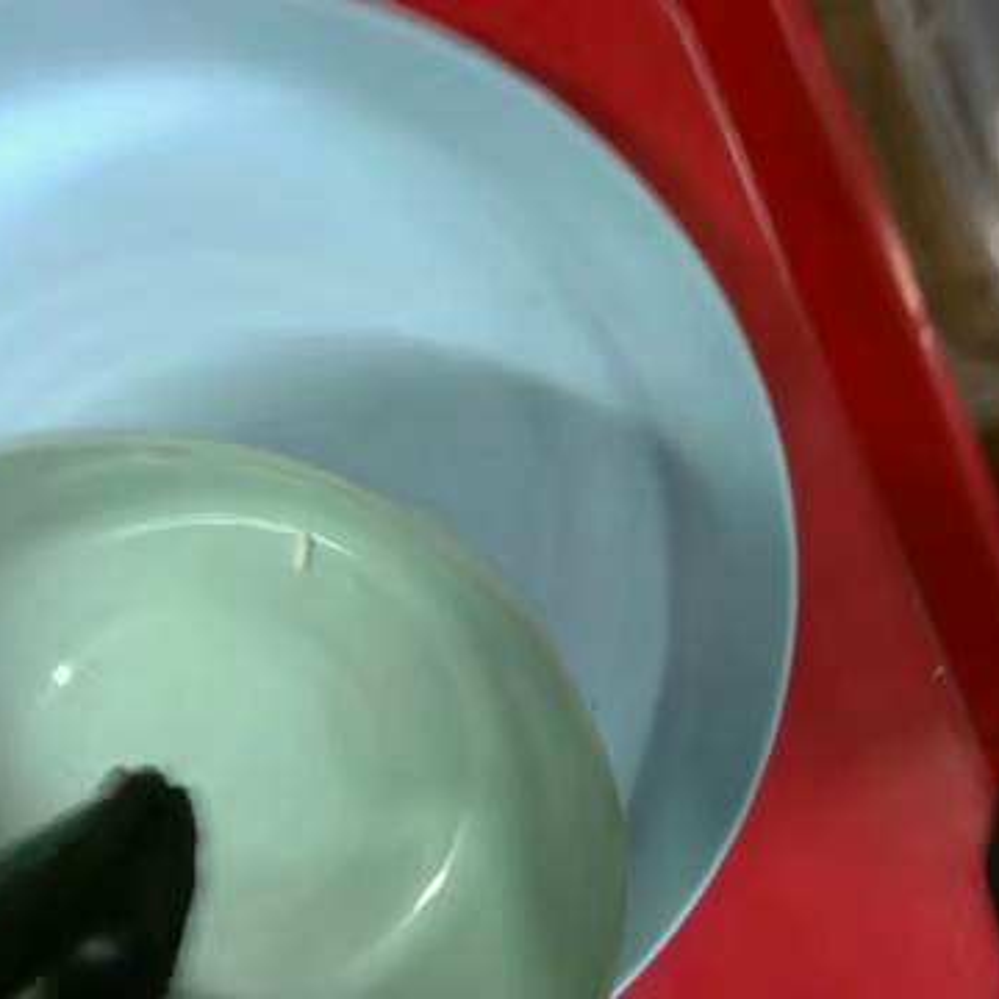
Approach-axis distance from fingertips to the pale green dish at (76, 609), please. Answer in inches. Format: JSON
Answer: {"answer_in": 1.8}
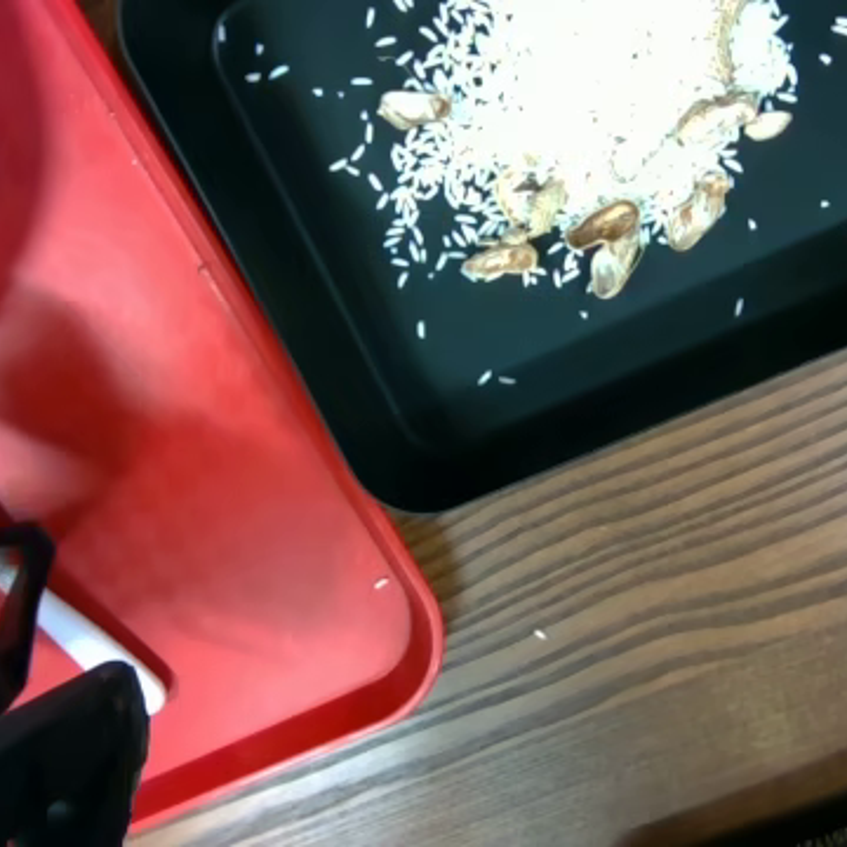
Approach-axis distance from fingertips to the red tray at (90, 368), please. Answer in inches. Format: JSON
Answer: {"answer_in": 7.8}
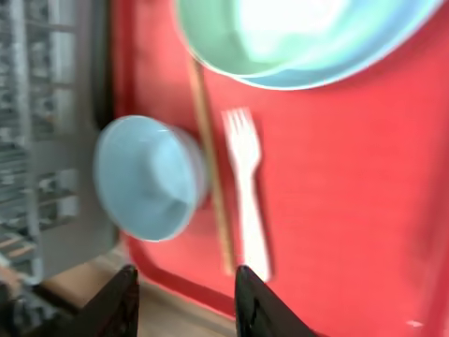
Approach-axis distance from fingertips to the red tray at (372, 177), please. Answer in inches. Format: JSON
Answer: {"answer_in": 4.9}
